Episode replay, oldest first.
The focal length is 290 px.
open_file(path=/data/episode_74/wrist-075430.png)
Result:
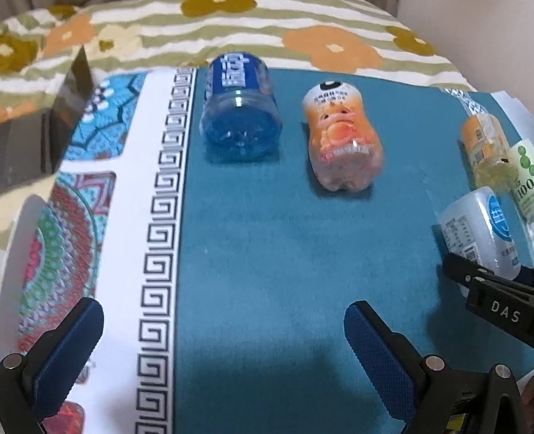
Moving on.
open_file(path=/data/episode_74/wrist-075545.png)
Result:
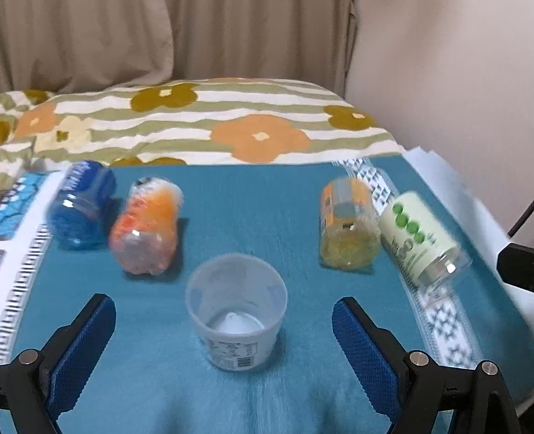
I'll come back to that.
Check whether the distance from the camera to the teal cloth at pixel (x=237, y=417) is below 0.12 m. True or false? False.
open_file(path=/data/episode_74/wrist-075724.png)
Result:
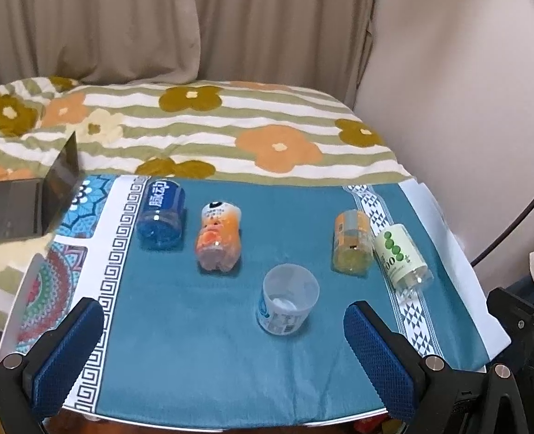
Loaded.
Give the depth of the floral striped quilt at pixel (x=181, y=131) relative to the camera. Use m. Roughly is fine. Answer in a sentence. The camera is 0.92 m from the floral striped quilt at pixel (x=181, y=131).
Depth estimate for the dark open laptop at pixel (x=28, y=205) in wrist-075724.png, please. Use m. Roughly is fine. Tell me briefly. Depth: 0.60 m.
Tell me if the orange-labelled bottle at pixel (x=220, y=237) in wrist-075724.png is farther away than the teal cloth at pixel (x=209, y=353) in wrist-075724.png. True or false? True.
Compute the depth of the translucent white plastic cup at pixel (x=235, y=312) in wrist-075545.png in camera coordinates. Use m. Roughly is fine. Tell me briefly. Close to 0.23 m.
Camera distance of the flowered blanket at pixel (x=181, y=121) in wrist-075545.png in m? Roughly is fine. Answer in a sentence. It's roughly 0.85 m from the lens.
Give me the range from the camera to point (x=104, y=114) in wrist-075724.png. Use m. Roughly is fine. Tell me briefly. About 0.94 m.
